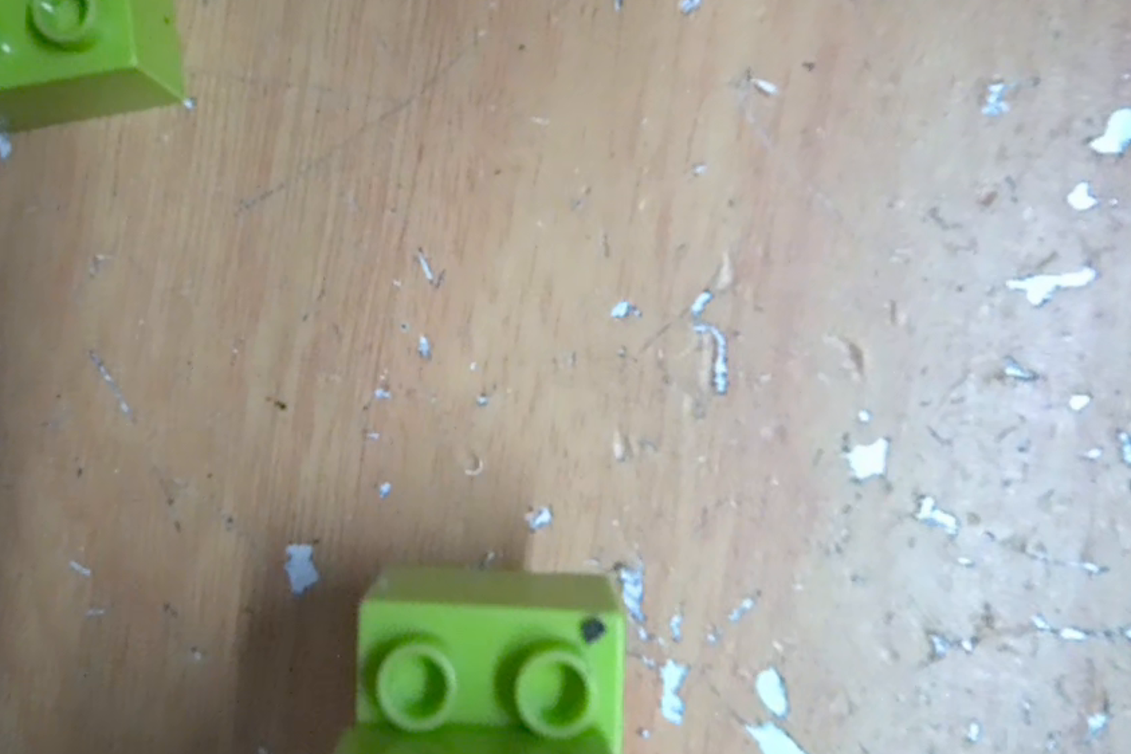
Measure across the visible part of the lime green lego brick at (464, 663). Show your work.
Physical span ≈ 3.0 cm
Endpoints: (358, 657), (623, 672)
Span in the image = √((623 - 358)² + (672 - 657)²) = 265 px
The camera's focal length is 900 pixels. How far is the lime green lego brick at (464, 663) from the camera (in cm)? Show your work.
Distance from the camera = focal length · physical span / span in the image = 900 · 3.0 / 265 = 10.2 cm
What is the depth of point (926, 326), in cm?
13.9
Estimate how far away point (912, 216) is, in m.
0.14
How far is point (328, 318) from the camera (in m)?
0.14
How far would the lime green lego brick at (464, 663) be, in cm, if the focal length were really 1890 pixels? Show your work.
Distance from the camera = focal length · physical span / span in the image = 1890 · 3.0 / 265 = 21.4 cm
